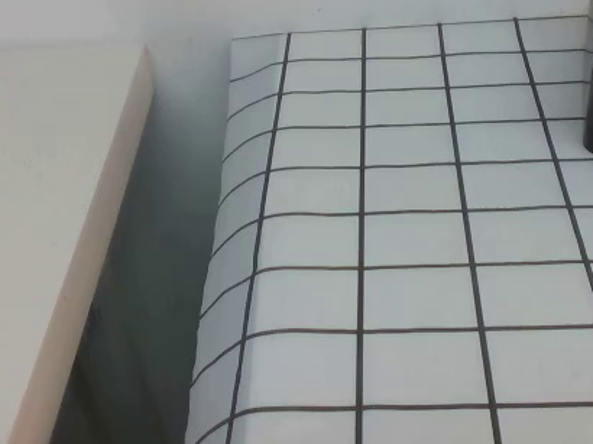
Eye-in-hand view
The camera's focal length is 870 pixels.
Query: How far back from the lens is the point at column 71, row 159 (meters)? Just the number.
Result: 0.488
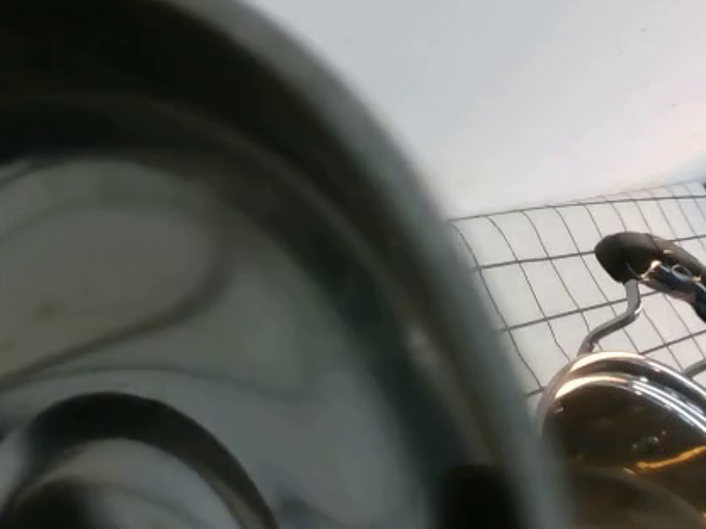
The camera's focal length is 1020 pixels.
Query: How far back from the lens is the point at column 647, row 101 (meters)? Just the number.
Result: 0.613
